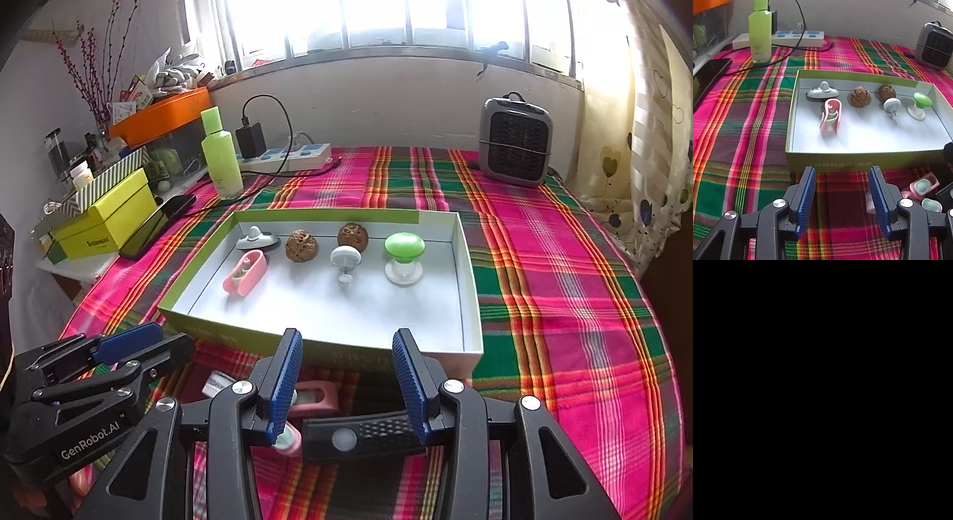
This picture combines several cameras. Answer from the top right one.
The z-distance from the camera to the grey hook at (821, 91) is 21.8 centimeters.
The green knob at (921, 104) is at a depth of 22.9 centimeters.
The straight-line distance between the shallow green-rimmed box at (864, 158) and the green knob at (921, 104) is 14.0 centimeters.
